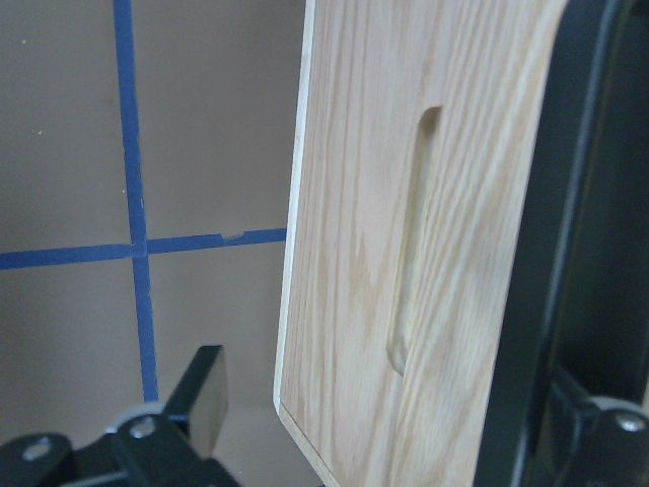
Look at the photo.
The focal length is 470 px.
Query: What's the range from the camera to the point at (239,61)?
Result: 0.314 m
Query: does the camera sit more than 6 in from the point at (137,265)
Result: Yes
